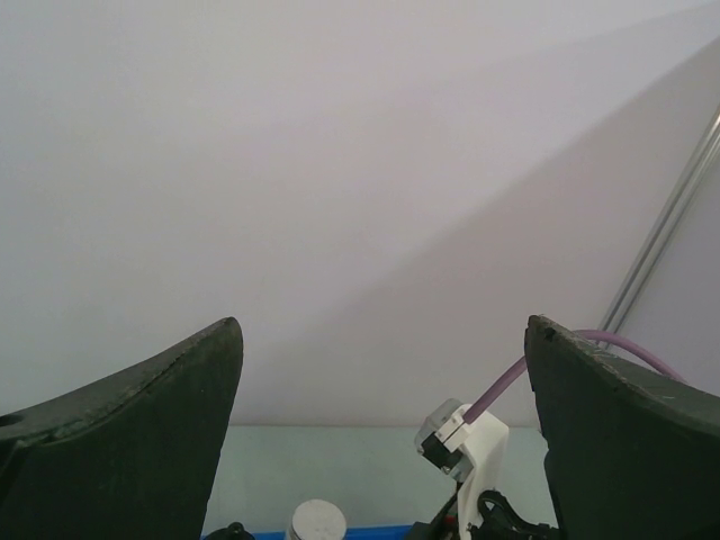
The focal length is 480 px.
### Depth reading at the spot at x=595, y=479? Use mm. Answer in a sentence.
From the lens, the spot at x=595, y=479 is about 97mm away.

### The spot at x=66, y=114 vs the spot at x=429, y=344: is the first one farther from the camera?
no

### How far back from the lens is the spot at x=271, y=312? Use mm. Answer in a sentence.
The distance between the lens and the spot at x=271, y=312 is 726mm.

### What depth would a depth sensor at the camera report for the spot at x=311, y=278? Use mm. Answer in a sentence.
The z-distance from the camera to the spot at x=311, y=278 is 718mm.

